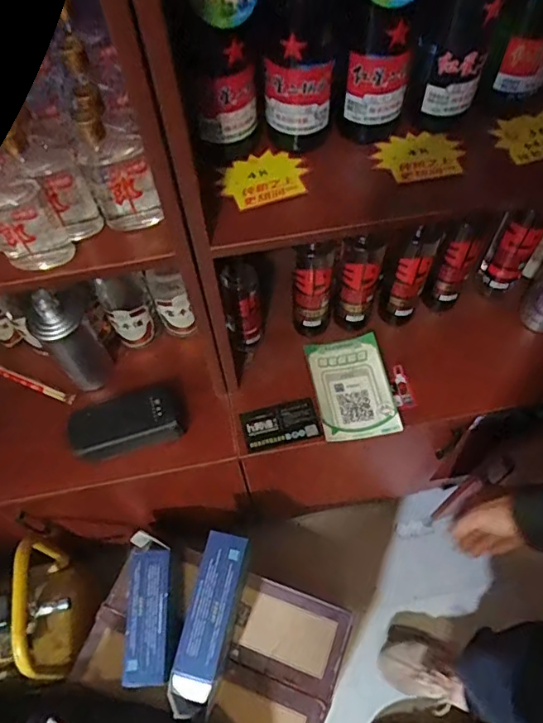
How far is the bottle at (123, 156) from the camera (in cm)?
52.2
